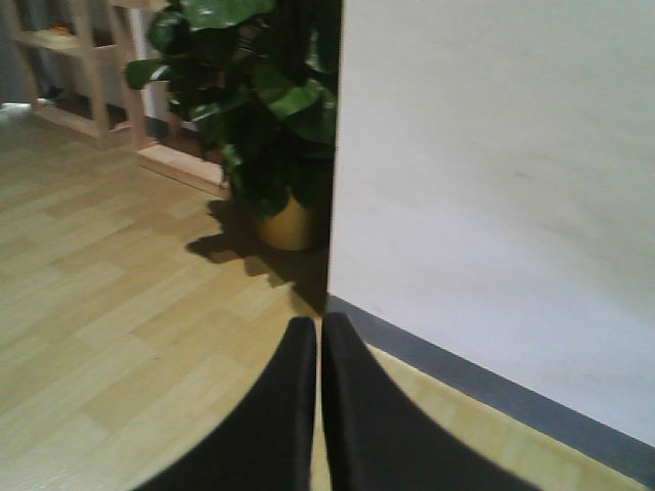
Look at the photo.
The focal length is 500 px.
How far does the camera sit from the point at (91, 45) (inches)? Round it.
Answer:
Approximately 95 in
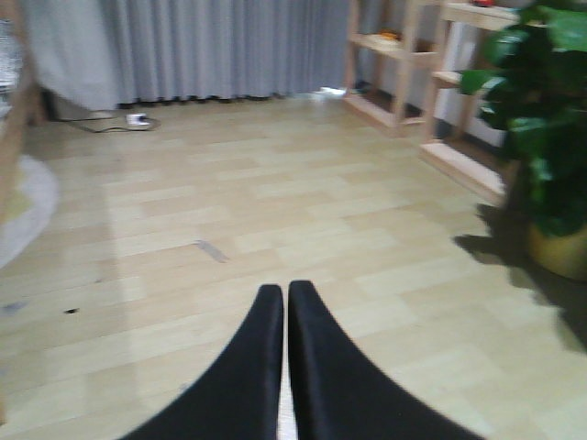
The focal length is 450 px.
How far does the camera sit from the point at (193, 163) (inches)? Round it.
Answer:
Approximately 92 in
